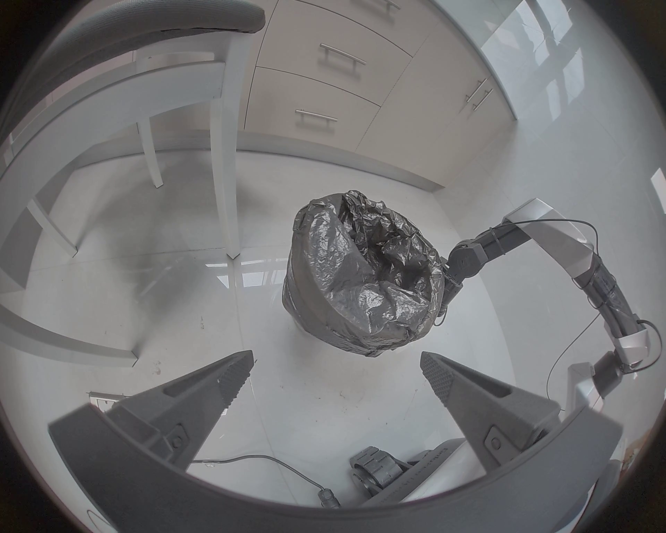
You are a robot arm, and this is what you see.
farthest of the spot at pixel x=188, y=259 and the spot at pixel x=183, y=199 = spot at pixel x=183, y=199
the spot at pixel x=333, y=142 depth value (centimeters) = 63
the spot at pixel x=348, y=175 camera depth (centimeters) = 80
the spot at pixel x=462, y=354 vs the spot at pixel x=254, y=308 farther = spot at pixel x=462, y=354
